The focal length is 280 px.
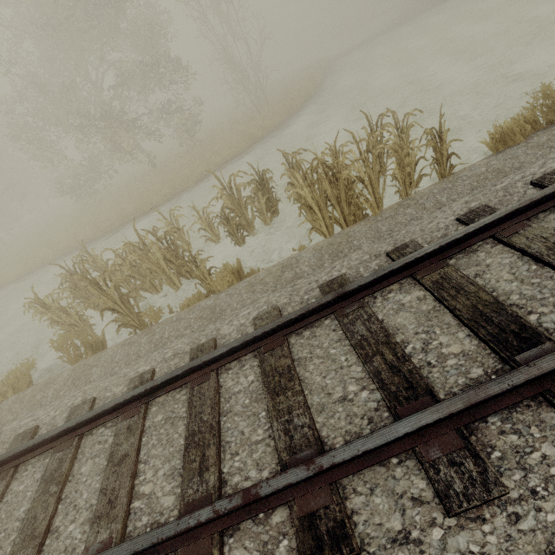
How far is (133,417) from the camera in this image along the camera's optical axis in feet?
11.1

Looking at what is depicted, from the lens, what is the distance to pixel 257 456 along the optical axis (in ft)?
8.16

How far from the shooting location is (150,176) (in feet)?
69.0

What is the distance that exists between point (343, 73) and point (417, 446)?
27.6 m

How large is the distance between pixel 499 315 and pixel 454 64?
14.7 m

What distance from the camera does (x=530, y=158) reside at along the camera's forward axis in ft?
13.7

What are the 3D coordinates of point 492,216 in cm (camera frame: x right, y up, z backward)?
(241, 68, -310)

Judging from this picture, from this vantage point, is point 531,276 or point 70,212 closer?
point 531,276

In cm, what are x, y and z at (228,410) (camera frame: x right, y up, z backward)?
(-52, -142, -296)

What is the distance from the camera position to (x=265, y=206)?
7340 mm

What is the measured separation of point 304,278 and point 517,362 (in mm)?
2586

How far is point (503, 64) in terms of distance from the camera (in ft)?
31.6

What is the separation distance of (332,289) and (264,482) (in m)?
2.19

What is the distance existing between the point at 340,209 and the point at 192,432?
14.8ft

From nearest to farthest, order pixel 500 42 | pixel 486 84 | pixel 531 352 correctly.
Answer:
1. pixel 531 352
2. pixel 486 84
3. pixel 500 42

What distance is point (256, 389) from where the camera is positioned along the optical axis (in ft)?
9.87

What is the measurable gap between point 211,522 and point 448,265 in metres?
3.26

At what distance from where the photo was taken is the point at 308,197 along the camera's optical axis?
17.3 feet

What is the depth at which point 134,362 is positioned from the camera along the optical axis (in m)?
4.45

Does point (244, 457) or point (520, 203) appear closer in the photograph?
point (244, 457)

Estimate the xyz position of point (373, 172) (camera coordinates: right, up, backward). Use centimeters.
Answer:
(189, 208, -548)

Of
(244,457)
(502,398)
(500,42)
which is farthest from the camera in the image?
(500,42)

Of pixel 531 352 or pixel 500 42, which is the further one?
pixel 500 42
